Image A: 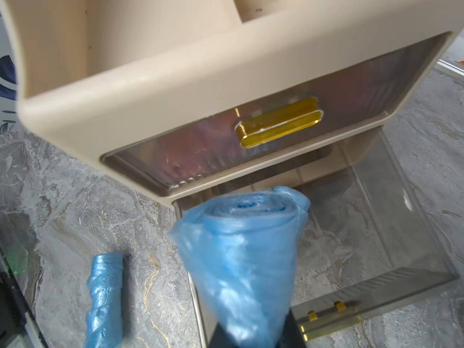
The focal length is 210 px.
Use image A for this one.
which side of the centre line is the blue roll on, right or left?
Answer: left
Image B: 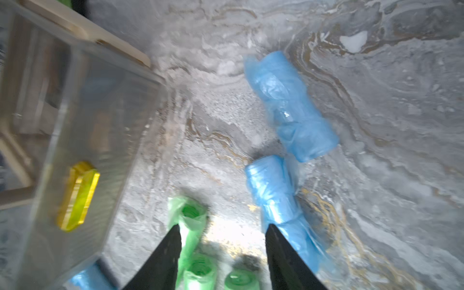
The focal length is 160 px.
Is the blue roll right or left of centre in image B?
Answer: right
